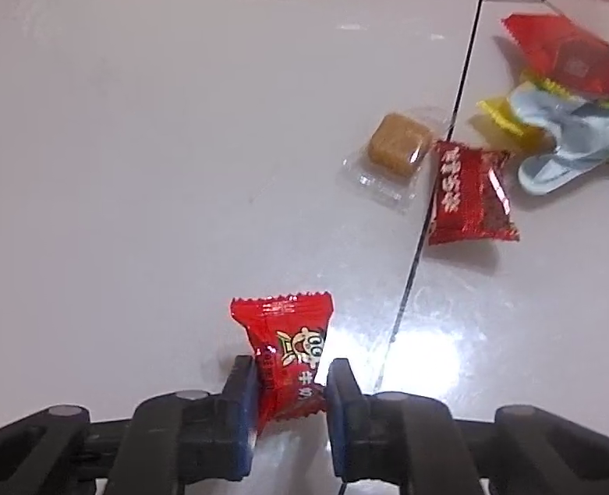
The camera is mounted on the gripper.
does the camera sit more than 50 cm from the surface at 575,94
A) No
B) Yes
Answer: A) No
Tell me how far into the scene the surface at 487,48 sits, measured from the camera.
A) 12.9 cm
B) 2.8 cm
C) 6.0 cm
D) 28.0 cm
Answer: D) 28.0 cm
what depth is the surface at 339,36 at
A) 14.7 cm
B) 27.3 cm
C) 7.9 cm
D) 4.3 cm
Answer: B) 27.3 cm
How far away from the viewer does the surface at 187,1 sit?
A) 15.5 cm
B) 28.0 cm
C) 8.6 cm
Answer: B) 28.0 cm
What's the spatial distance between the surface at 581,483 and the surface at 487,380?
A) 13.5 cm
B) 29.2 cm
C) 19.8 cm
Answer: A) 13.5 cm
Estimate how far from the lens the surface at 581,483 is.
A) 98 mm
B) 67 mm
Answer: B) 67 mm
